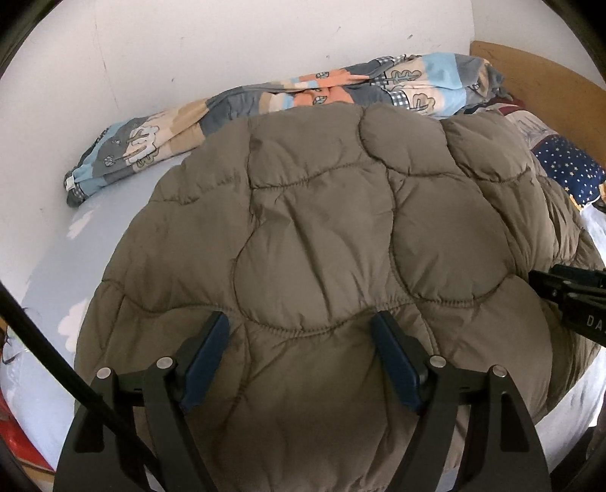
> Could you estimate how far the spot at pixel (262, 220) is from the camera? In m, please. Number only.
0.141
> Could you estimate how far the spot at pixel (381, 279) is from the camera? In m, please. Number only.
0.104
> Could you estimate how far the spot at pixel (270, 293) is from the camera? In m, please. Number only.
0.109
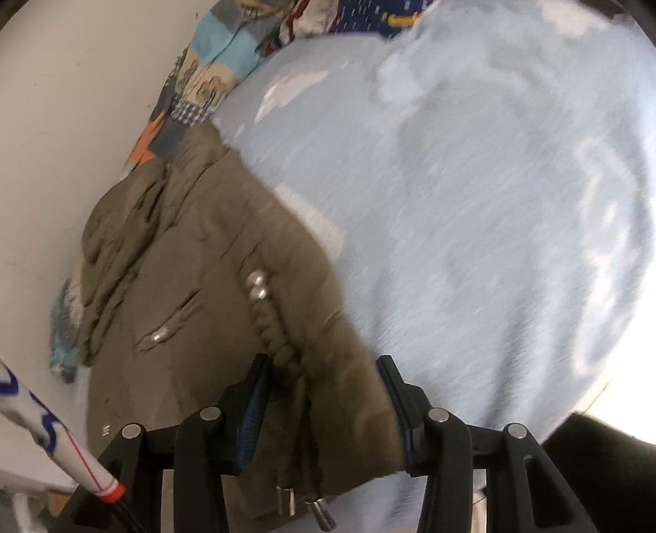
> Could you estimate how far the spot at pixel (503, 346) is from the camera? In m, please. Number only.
0.098
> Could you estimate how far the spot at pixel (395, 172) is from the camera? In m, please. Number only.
0.160
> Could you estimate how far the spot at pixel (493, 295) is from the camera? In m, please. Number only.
0.108
